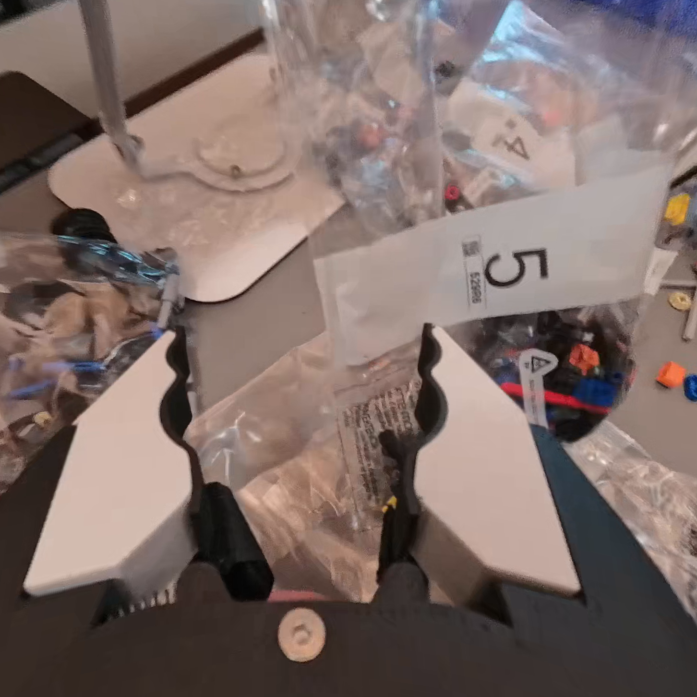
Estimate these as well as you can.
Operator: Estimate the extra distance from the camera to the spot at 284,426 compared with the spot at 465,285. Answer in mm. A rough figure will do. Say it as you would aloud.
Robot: fifty-one millimetres
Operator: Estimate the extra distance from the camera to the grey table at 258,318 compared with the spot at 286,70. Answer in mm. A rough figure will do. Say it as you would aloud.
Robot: fifty-seven millimetres
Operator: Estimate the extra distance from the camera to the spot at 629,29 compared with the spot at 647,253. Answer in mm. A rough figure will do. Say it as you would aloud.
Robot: two hundred seventy-three millimetres
